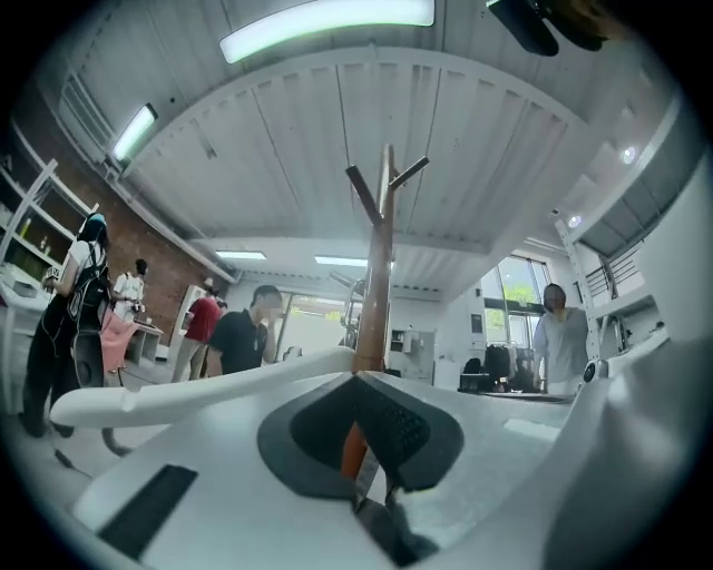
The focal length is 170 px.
distance from camera to the surface at <398, 241>	7.4 ft
distance from camera to the surface at <322, 278>	13.6 ft
distance from camera to the surface at <482, 182>	4.4 ft
distance from camera to the surface at <482, 311>	11.5 ft
distance from camera to the surface at <441, 304>	12.0 ft
distance from camera to the surface at <222, 285>	12.8 ft
